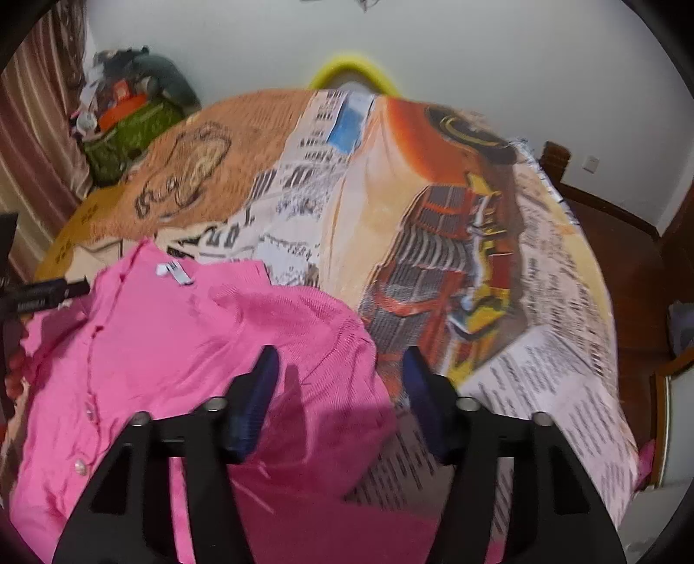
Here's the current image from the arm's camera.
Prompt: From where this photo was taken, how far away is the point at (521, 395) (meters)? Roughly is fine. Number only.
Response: 0.11

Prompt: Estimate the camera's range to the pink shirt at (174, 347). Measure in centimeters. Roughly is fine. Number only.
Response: 14

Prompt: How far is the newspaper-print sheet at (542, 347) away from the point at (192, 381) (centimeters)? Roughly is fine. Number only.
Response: 19

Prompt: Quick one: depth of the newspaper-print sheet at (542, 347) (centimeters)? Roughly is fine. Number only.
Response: 11

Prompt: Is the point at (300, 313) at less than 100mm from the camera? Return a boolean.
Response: False

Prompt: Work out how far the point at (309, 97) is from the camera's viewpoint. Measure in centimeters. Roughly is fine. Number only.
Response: 41

